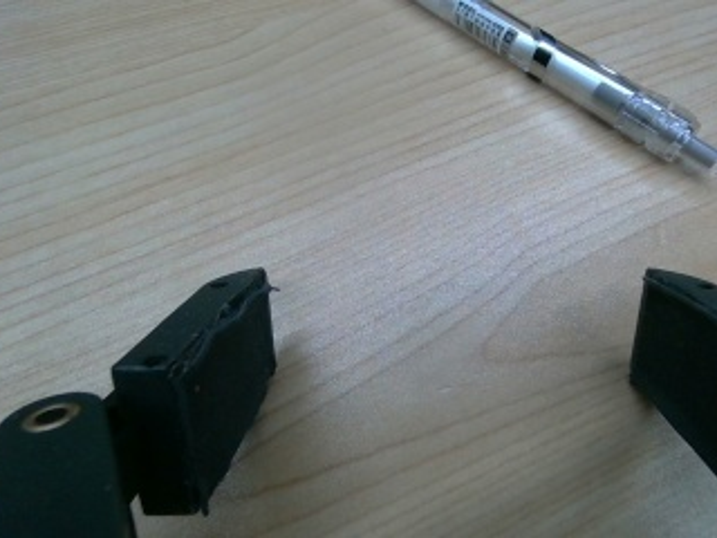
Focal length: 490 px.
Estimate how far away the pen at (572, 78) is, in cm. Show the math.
Physical size ~ 1.2 cm
Opposite edges: (562, 94), (586, 57)
Size in pixels = sqrt((586 - 562)**2 + (94 - 57)**2) = 44 px
Distance = focal length * physical size / size in pixels = 490 * 1.2 / 44 = 13.4 cm
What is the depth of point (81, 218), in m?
0.122
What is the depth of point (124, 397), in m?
0.061
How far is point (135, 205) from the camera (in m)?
0.124
